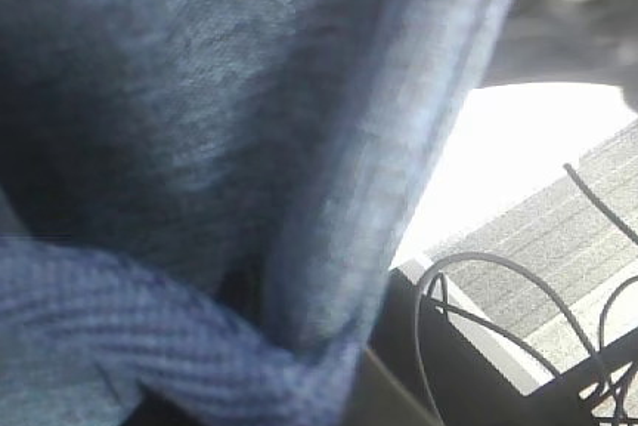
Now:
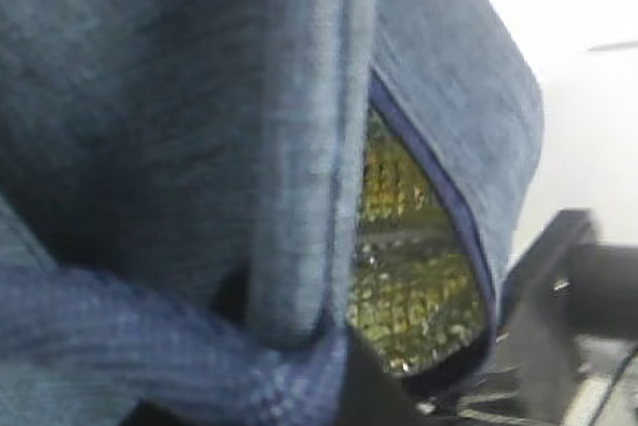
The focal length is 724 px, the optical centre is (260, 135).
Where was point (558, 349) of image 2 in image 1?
out of view
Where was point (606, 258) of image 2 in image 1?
out of view
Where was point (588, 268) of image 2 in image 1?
out of view
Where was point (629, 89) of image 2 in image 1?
out of view
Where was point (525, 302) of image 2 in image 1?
out of view
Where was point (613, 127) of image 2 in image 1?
out of view
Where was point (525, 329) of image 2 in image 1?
out of view
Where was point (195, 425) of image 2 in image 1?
on the gripper
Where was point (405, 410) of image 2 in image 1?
on the gripper
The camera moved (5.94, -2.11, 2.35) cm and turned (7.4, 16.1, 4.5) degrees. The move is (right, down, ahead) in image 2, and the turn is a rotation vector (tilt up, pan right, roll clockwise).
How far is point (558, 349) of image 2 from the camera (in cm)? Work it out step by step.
Same point in image 1: out of view, so can't triangulate
Estimated depth: about 54.0 cm
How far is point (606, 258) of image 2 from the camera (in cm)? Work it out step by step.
Same point in image 1: out of view, so can't triangulate
Estimated depth: about 53.7 cm
